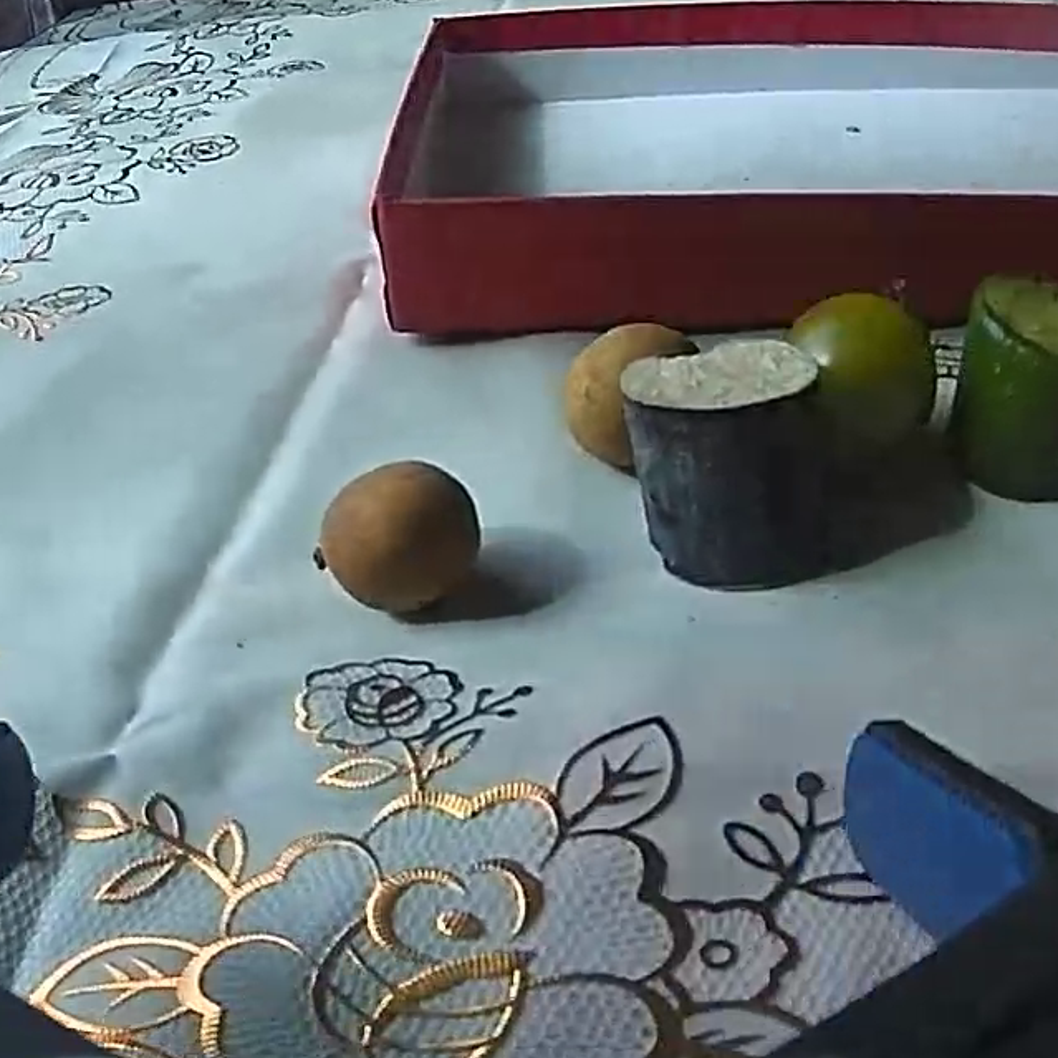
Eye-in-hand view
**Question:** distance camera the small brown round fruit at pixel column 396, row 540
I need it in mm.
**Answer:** Approximately 200 mm.

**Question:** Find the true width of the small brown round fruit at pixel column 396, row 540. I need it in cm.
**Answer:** Approximately 2.5 cm.

